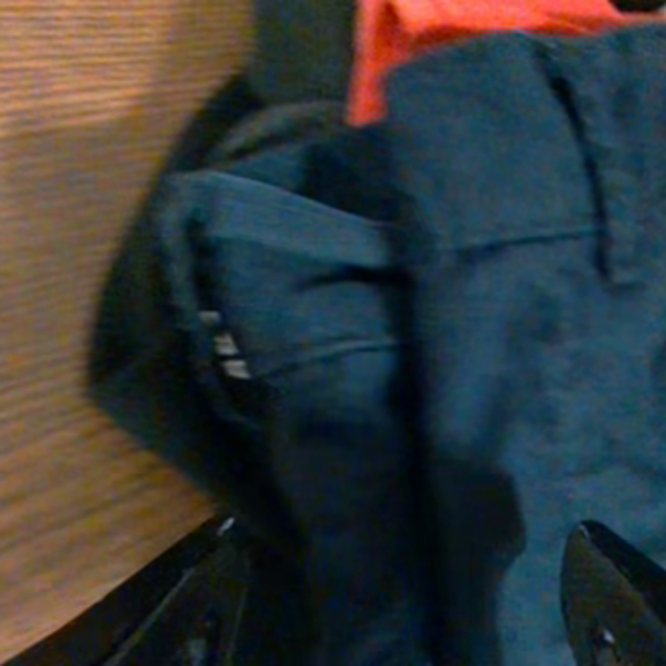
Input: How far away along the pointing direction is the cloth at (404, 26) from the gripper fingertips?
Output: 75 mm
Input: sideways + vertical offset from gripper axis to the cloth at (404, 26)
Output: right by 0 mm, then up by 77 mm
